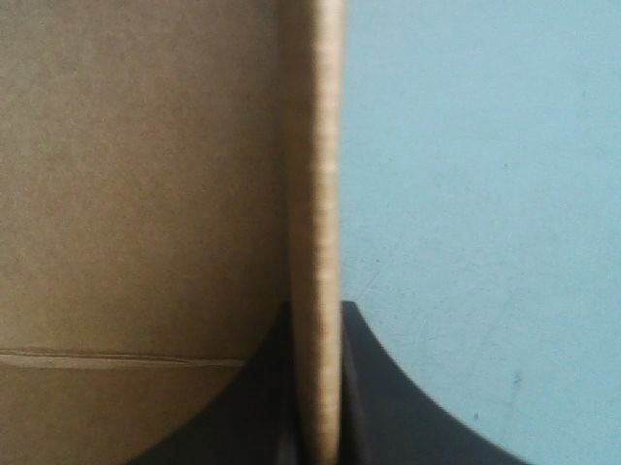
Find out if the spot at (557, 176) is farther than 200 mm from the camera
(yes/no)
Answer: yes
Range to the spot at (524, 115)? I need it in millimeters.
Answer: It's roughly 354 mm from the lens.
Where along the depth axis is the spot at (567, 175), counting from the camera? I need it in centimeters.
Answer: Around 35 cm.
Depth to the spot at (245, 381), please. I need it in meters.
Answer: Depth: 0.08 m.
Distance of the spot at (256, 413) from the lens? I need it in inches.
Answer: About 3 in from the camera.
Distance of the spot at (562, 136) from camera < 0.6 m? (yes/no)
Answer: yes
